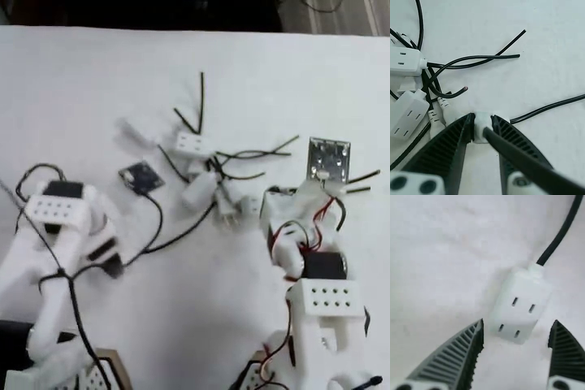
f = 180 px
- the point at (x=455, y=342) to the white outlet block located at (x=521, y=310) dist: 5 cm
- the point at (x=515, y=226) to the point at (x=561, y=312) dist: 7 cm
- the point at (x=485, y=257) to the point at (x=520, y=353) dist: 9 cm
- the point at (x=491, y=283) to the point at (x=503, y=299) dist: 2 cm
